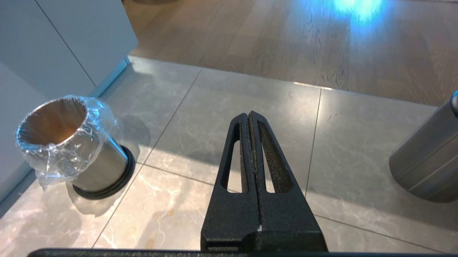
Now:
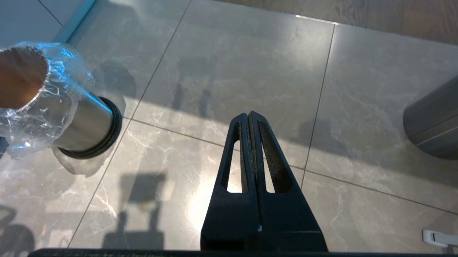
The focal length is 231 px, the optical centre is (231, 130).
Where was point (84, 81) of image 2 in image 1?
[111, 126]
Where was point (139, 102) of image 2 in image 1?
[151, 149]
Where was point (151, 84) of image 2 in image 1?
[164, 134]
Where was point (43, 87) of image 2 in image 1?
[81, 127]
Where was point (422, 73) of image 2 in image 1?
[400, 126]
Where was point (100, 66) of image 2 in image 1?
[120, 119]
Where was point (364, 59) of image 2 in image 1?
[348, 115]
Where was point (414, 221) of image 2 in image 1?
out of view
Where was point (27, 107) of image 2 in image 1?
[65, 142]
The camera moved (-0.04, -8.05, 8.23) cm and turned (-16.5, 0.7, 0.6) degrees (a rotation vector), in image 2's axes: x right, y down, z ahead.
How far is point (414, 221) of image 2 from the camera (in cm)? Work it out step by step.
Same point in image 1: out of view, so can't triangulate
Depth ≈ 61.6 cm
